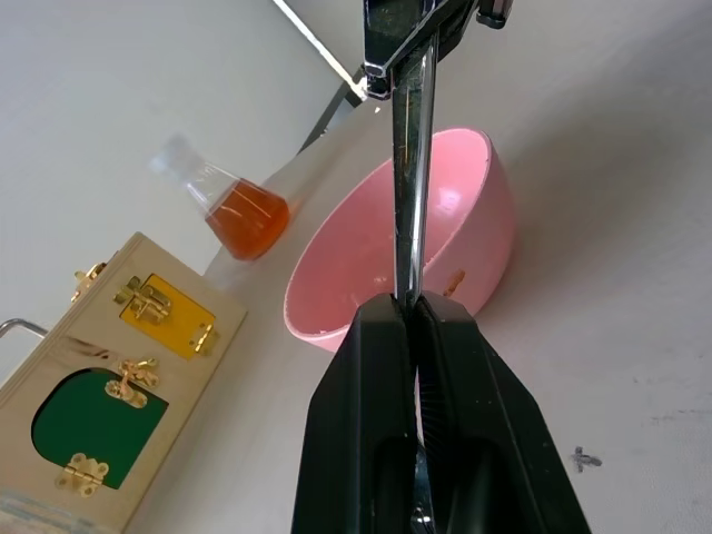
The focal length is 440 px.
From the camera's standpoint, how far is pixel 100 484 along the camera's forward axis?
1.040ft

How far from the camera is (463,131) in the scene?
21.4cm

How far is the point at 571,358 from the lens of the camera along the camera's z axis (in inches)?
6.10

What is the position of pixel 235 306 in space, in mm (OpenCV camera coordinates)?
(-119, 34, 427)

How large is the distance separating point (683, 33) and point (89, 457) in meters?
0.455

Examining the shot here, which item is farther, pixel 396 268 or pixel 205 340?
pixel 205 340

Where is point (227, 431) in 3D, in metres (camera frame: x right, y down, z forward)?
(-0.093, 0.114, 0.312)

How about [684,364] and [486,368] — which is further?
[684,364]

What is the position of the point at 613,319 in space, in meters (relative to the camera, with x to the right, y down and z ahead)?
(0.090, 0.017, 0.152)

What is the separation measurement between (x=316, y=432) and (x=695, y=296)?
13.7cm

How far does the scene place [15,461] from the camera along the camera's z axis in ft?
0.943

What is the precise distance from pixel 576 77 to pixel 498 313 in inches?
6.87

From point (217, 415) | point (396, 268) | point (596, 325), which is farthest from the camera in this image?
point (217, 415)

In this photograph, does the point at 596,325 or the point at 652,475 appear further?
the point at 596,325

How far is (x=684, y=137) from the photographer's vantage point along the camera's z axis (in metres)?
0.177

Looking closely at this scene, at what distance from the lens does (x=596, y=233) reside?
180mm

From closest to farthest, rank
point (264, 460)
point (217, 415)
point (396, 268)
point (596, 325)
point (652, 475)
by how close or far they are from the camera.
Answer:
1. point (396, 268)
2. point (652, 475)
3. point (596, 325)
4. point (264, 460)
5. point (217, 415)

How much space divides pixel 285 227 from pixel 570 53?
349 mm

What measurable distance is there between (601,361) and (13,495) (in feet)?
1.168

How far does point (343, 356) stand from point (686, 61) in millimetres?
236

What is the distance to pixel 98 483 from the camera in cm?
31.6

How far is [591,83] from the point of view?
0.826 feet

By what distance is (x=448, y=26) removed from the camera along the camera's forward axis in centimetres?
9.4
